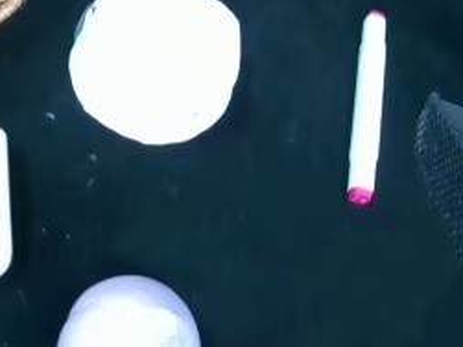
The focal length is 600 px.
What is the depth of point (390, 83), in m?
0.415
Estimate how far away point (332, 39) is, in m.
0.425
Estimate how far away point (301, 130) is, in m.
0.383
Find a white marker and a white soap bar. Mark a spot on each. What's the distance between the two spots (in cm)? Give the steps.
White marker: pixel (371, 56), depth ≈ 41.1 cm
White soap bar: pixel (157, 35), depth ≈ 35.7 cm
Gap in the image plane ≈ 14.9 cm
Depth gap = 41.1 − 35.7 = 5.4 cm
Distance = √(gap in the image plane² + depth gap²) = √(14.9² + 5.4²) = 15.8 cm
